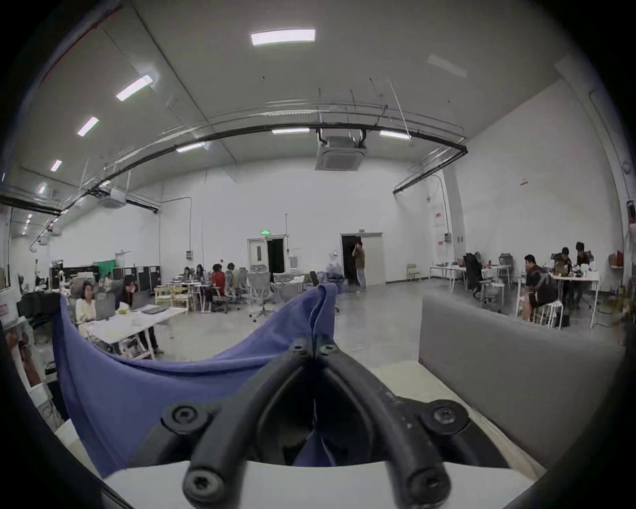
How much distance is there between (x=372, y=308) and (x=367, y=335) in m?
1.482

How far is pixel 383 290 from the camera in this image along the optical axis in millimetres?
5906

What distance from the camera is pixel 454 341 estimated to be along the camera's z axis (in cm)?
74.7

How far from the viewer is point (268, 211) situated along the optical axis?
6.637 meters

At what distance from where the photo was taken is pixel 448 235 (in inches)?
232.21

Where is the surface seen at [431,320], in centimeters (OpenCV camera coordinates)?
(68.8, 39.8, 96.6)

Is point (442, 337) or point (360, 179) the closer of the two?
point (442, 337)

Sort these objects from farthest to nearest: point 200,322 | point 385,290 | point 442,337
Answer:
point 385,290, point 200,322, point 442,337

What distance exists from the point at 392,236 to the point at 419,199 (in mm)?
2167

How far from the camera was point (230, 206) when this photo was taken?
648.7 cm

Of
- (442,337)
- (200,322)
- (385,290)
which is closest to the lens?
(442,337)

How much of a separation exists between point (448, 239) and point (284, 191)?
21.024ft

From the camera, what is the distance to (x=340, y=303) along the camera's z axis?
4.981m

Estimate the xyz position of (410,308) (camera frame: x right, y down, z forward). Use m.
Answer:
(2.068, 1.188, 3.767)

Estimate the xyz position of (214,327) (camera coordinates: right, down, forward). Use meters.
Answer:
(-2.165, 1.522, 3.386)

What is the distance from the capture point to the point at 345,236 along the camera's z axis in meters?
6.889

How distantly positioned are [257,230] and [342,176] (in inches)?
149.81

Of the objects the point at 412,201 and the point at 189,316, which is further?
the point at 412,201

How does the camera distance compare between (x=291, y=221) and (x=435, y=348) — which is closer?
(x=435, y=348)

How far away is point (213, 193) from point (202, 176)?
0.963m

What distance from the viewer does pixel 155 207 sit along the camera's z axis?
6007 millimetres

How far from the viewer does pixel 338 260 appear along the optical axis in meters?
6.862

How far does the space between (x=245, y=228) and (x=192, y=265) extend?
8.620ft
